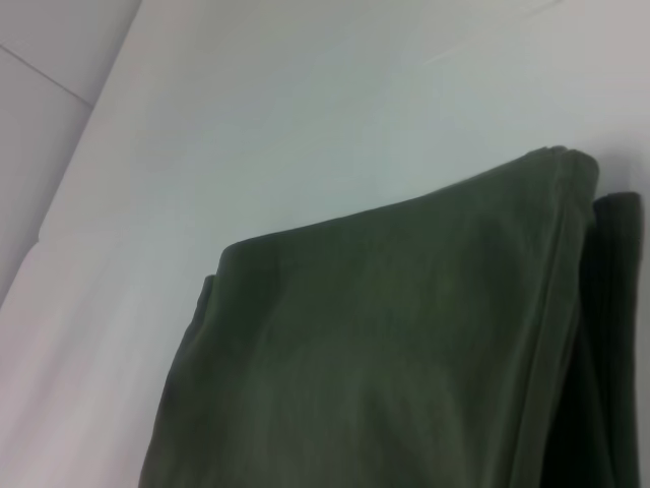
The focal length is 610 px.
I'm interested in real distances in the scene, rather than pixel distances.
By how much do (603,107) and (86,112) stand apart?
0.782m

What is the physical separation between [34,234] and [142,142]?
0.248 m

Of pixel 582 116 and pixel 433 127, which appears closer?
pixel 582 116

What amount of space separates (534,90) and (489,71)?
1.47 inches

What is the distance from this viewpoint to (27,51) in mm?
832

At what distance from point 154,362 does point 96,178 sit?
1.199 feet

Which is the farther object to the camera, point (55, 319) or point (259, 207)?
point (55, 319)

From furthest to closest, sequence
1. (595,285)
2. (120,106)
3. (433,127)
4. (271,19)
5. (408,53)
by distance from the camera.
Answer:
(120,106) > (271,19) > (408,53) > (433,127) > (595,285)

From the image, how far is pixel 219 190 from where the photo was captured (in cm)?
48.9

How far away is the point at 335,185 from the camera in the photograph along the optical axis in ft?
1.252

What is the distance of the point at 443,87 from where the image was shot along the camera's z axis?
354mm

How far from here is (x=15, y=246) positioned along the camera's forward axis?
2.599 ft

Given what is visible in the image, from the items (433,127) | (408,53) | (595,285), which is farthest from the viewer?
(408,53)

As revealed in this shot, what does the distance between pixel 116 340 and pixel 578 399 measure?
37.8cm

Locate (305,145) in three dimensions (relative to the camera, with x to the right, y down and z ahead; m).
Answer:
(-0.018, -0.070, 0.429)

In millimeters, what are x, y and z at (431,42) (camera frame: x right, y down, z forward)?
(62, -126, 383)

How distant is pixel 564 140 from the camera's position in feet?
0.908

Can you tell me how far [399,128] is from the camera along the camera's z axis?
0.364 meters

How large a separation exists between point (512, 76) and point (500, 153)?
0.048 metres

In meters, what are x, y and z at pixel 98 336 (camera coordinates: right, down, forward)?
(-0.196, 0.076, 0.522)

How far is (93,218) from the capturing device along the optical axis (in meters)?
0.666

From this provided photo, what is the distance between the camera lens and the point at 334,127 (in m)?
0.414

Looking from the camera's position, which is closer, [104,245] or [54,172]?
[104,245]
